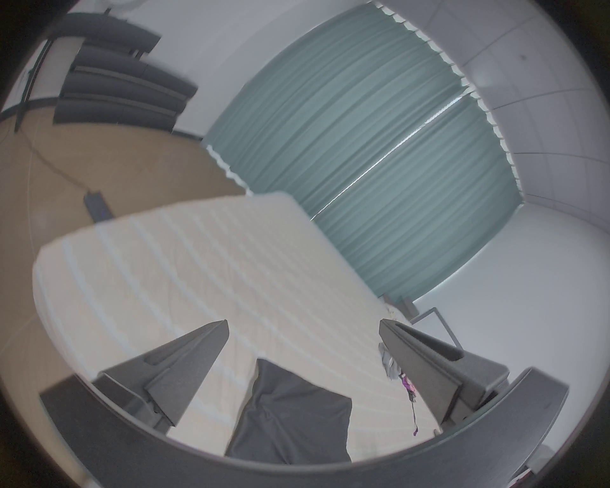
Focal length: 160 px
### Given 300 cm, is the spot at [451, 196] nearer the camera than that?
Yes.

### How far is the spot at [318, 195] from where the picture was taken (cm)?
168.5 cm from the camera.

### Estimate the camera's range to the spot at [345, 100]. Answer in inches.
Roughly 50.9 in from the viewpoint.

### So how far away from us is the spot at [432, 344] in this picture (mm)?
I'd estimate 52 mm.

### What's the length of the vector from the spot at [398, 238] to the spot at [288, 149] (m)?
Straight line: 1.516 m.

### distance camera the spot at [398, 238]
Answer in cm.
166.2 cm from the camera.

